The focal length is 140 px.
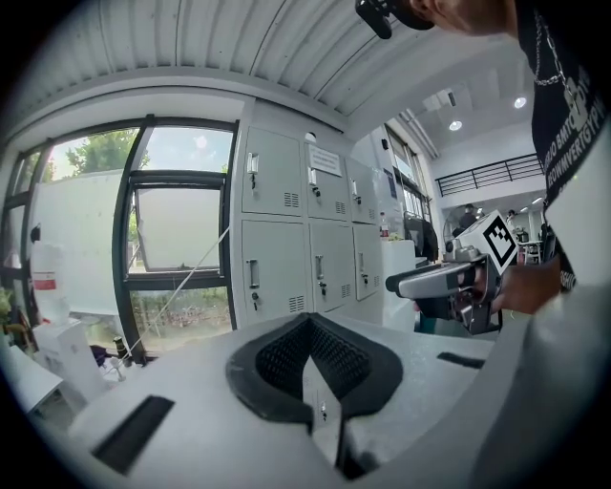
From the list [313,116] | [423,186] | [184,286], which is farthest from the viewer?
[423,186]

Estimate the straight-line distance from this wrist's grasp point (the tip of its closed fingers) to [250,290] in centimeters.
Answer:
46.5

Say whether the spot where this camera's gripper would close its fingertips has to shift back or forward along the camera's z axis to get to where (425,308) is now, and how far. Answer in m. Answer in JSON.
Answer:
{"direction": "forward", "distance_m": 0.070}

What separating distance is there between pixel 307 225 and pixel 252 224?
0.807 ft

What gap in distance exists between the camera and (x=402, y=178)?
2993 millimetres

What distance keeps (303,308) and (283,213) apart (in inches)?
16.59

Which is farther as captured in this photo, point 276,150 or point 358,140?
point 358,140

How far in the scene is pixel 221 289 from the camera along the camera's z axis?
1.111 metres

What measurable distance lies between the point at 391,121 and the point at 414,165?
6.226 ft

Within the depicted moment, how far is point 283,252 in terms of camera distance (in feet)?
1.907

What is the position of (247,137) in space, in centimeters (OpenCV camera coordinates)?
(-26.0, -47.7, 52.9)

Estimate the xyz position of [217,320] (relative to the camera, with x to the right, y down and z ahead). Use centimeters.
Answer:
(-79.6, 68.4, 108.1)

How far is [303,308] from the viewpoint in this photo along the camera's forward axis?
1.989 feet

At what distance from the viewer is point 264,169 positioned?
1.855ft

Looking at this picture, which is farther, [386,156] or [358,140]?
[386,156]

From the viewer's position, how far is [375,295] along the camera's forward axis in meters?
0.878

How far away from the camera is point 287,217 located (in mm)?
606

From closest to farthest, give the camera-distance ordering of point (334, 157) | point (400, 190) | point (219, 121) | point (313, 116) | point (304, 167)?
point (304, 167) < point (334, 157) < point (219, 121) < point (313, 116) < point (400, 190)

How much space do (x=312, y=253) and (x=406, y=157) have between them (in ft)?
18.059

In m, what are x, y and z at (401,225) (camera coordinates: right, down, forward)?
(1.558, -0.298, 2.106)

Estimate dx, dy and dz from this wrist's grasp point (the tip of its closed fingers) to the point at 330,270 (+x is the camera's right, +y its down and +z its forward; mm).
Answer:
(112, 79, 586)

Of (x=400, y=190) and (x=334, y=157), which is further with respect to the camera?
(x=400, y=190)

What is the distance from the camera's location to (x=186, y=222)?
1.021 meters

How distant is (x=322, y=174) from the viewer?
724 mm

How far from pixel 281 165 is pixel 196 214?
95.7cm

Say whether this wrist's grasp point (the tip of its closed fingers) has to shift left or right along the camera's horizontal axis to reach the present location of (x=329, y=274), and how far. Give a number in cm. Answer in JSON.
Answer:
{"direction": "right", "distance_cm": 10.7}

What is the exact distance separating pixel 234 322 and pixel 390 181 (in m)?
2.802
